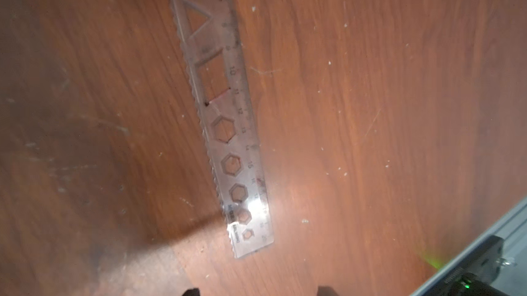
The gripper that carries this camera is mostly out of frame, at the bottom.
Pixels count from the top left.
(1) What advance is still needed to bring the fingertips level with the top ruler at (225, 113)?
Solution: ~5.7 cm
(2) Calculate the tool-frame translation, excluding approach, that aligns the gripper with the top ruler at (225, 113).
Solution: left by 2.0 cm, then up by 6.6 cm
